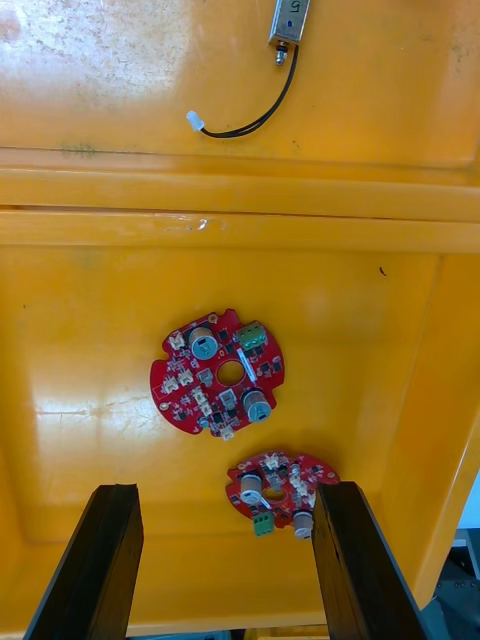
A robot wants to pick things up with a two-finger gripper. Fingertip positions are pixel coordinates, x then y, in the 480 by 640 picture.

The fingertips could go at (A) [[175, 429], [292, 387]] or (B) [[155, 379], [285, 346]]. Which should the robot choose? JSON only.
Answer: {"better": "A", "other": "finger_hits_object"}

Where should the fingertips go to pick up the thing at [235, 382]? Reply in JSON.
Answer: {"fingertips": [[140, 367], [270, 327]]}

